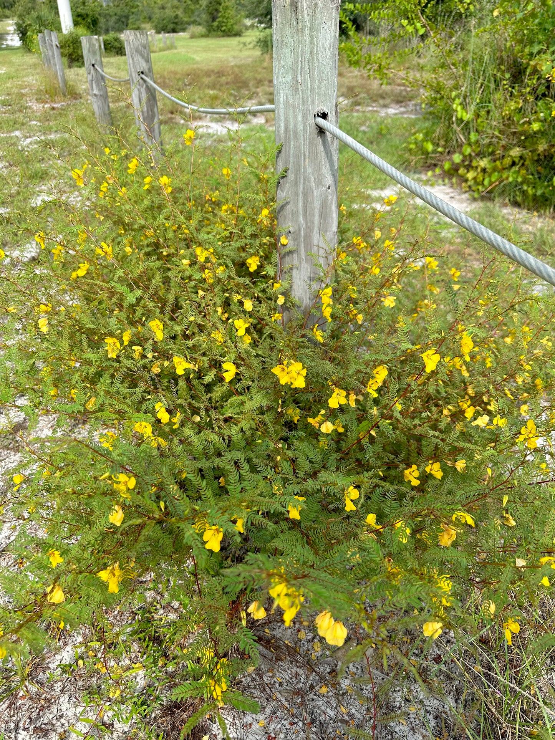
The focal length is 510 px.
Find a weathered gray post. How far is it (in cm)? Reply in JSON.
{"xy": [141, 87], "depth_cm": 302.8}
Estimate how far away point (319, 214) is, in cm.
180.8
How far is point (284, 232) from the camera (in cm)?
187.3
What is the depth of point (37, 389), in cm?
185.5
